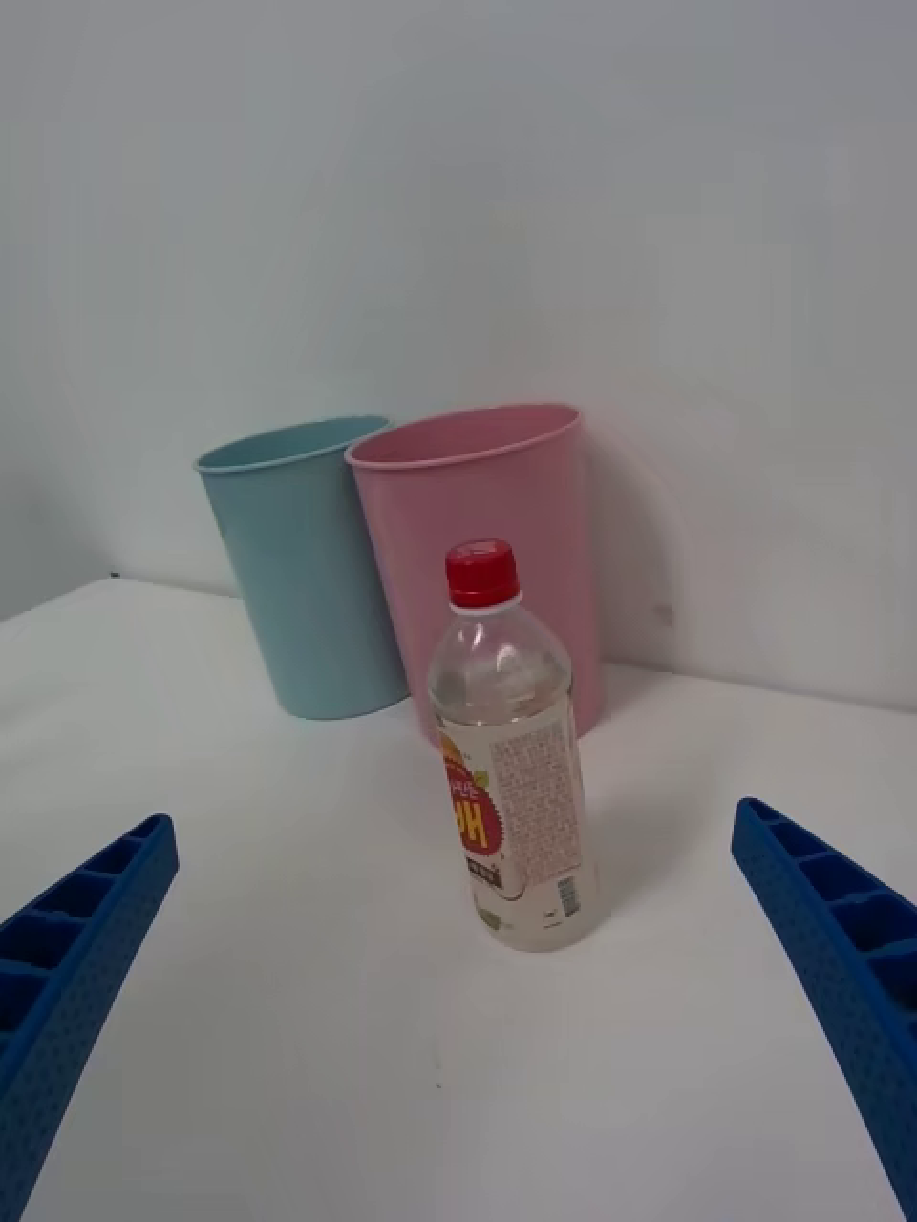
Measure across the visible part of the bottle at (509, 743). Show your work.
True size ≈ 6.3 cm
Edge pixels: (440, 751), (575, 737)
Apparent size = sqrt((575 - 440)^2 + (751 - 737)^2) = 136 px
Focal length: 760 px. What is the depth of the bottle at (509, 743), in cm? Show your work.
Distance from the camera = focal length * true size / apparent size = 760 * 6.3 / 136 = 35.2 cm
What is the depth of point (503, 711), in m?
0.328
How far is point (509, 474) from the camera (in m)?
0.444
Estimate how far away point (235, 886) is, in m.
0.465
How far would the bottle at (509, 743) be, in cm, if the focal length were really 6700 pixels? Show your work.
Distance from the camera = focal length * true size / apparent size = 6700 * 6.3 / 136 = 310.4 cm
